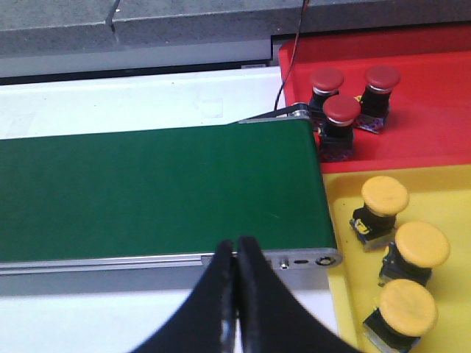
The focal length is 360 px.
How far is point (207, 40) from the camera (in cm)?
51.7
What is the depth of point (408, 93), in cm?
48.9
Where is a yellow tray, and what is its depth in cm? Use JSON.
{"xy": [438, 189], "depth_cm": 38.9}
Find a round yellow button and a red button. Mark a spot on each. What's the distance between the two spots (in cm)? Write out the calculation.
Round yellow button: pixel (422, 245), depth ≈ 27.5 cm
Red button: pixel (326, 79), depth ≈ 40.8 cm
Offset in the image plane ≈ 16.3 cm
Depth offset = 40.8 − 27.5 = 13.3 cm
Straight-line distance = √(offset in the image plane² + depth offset²) = √(16.3² + 13.3²) = 21.0 cm
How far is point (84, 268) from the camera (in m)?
0.308
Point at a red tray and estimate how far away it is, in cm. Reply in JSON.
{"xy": [425, 132], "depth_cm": 44.4}
